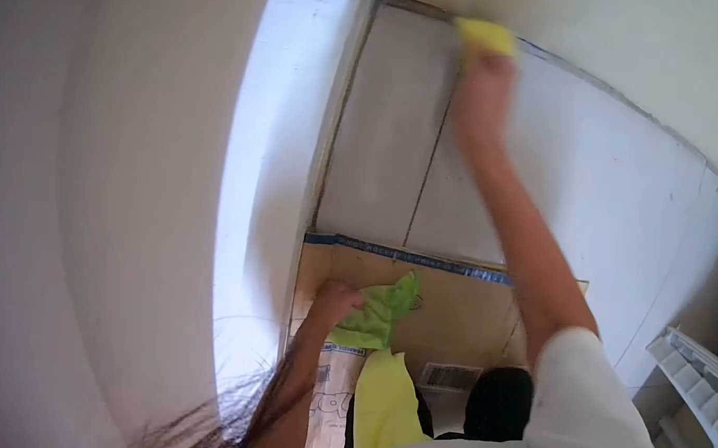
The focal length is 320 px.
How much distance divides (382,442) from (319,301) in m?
0.246

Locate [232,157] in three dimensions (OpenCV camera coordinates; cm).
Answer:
(-17.0, -8.6, 39.9)

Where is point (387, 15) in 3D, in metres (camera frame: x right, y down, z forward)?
(0.083, -0.748, 0.981)

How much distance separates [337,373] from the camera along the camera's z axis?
589 mm

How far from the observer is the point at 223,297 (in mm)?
461

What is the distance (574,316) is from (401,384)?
0.296 m

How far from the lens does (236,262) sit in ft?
1.448

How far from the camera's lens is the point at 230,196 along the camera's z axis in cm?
41.5

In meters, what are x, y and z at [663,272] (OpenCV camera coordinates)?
(0.656, 0.114, 0.460)

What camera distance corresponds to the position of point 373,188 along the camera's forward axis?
1.075 m

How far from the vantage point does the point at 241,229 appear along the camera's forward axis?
42.7cm

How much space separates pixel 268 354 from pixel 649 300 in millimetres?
787

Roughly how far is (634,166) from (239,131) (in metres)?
0.654

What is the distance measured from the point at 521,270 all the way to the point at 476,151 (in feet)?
0.443

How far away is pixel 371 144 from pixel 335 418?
0.839 meters

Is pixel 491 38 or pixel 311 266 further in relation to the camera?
pixel 311 266

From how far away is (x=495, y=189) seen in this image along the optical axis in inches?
12.14

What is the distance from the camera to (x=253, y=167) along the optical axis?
400 millimetres

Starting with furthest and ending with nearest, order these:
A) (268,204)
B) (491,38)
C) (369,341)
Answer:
(369,341), (268,204), (491,38)

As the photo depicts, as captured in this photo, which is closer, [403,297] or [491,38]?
[491,38]

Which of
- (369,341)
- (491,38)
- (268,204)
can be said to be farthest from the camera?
(369,341)

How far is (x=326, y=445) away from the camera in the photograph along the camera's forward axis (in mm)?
637

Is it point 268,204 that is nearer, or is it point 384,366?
point 268,204
